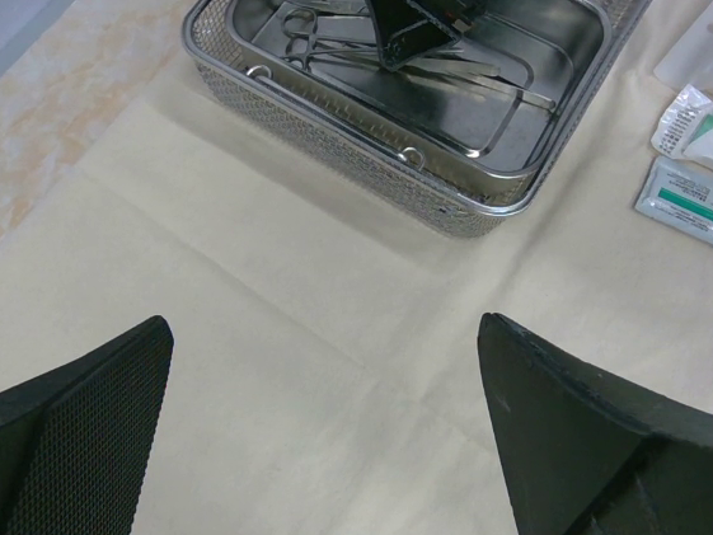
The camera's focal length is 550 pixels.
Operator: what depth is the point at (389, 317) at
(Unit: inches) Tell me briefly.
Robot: The range from the camera to the point at (389, 317) is 14.4in.
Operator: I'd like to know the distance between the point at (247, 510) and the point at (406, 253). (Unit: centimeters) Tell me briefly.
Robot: The distance from the point at (247, 510) to the point at (406, 253) is 19.1cm.
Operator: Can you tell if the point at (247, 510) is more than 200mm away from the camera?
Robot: Yes
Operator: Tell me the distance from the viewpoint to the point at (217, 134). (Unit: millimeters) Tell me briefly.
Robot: The point at (217, 134) lies at roughly 400mm from the camera.
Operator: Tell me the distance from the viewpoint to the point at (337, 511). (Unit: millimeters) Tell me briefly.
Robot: The range from the camera to the point at (337, 511) is 330mm.
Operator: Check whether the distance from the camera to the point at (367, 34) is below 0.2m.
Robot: No
